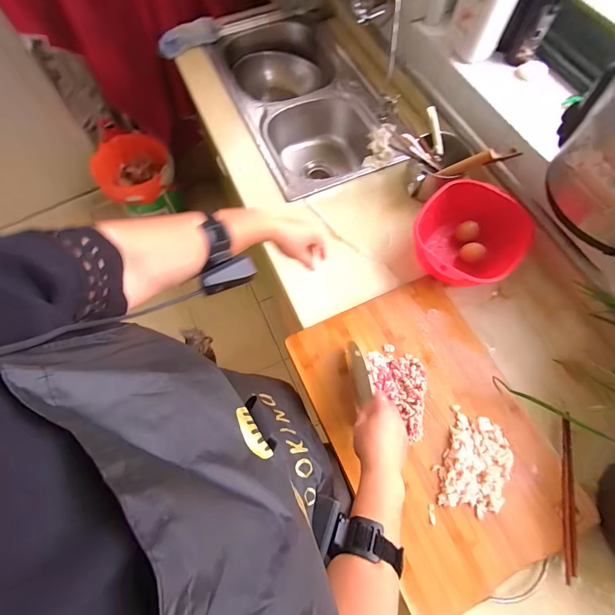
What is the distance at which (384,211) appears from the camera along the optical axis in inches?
32.20

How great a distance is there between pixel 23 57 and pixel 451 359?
1.678m

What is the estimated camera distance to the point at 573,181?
553 mm

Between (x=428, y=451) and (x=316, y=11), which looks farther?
(x=316, y=11)

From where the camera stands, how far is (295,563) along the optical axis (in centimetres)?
21.7

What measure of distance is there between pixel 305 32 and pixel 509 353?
1.172 meters

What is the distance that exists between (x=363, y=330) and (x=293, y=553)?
449 millimetres

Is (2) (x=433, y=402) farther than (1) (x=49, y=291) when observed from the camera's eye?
Yes

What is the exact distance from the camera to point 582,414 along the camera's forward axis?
564 millimetres

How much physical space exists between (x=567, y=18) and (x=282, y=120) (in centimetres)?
67.4

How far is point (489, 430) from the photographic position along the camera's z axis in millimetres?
559

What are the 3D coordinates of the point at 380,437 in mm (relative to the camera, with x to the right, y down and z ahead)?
(97, 174, 438)

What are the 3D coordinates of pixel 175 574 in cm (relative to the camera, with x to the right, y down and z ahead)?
(-5.9, 12.0, 14.7)

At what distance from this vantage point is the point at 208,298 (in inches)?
54.18

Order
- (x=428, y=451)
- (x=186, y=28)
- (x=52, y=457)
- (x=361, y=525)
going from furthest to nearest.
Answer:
1. (x=186, y=28)
2. (x=428, y=451)
3. (x=361, y=525)
4. (x=52, y=457)

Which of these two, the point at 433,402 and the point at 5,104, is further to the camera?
the point at 5,104

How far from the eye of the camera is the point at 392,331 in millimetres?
641

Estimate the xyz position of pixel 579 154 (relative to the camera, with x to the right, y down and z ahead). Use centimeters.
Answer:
(42.7, -24.0, 51.7)

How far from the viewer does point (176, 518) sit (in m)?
0.163

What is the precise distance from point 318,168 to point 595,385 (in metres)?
0.883

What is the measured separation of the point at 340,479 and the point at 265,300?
1.112 meters

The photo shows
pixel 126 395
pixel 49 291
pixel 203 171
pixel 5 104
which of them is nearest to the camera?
pixel 126 395

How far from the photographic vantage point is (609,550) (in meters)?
0.512
